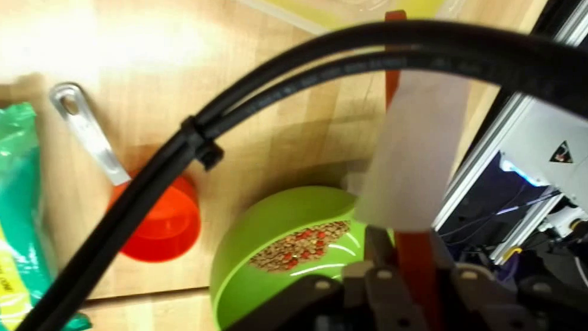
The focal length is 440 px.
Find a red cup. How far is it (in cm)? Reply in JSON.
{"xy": [163, 239], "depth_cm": 38.2}
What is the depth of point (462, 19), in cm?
36.8
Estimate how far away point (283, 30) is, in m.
0.323
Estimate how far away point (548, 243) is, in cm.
107.5
